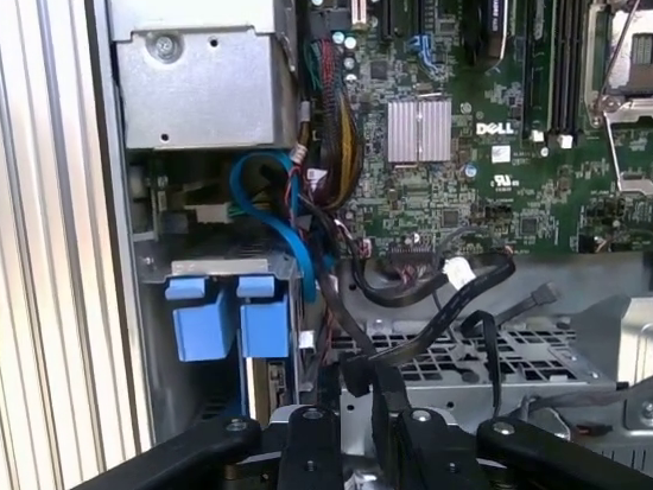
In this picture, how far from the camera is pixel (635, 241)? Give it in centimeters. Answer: about 34.7 cm
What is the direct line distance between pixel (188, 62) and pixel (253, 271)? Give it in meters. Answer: about 0.093 m
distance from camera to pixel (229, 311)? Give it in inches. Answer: about 9.0 in
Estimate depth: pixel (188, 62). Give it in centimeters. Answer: about 18.6 cm
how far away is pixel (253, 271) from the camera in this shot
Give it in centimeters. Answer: about 21.4 cm
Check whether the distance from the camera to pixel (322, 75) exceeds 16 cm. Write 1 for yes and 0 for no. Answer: 1
